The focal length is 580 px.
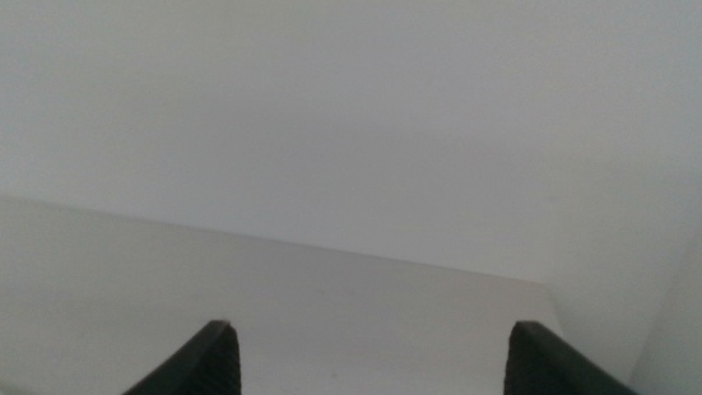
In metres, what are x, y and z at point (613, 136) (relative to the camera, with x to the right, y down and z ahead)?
(0.283, -0.065, 0.627)

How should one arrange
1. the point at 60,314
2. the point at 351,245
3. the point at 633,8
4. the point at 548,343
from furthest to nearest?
1. the point at 351,245
2. the point at 633,8
3. the point at 60,314
4. the point at 548,343

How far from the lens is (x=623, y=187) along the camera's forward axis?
651 millimetres

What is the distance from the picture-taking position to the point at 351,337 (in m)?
0.55

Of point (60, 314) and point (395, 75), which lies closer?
point (60, 314)

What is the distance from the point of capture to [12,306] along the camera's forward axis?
507 millimetres

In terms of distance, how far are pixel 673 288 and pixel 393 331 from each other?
0.36 metres

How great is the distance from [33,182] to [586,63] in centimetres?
65.1

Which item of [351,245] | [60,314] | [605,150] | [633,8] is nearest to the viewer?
[60,314]

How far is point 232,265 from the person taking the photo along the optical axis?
0.62 metres

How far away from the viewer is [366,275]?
656mm

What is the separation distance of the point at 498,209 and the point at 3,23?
58.7cm

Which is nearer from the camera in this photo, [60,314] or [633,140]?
[60,314]

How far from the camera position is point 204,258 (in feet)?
2.04

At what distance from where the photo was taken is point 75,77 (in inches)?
25.50

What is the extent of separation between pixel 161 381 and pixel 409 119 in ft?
1.85

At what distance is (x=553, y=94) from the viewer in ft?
2.01

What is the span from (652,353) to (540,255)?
7.45 inches

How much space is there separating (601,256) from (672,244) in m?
0.08

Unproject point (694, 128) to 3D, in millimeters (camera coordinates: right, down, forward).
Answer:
(364, -73, 617)

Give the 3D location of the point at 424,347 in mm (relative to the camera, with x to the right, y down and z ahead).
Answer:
(72, 145, 560)

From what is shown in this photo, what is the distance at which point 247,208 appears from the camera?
0.69 m
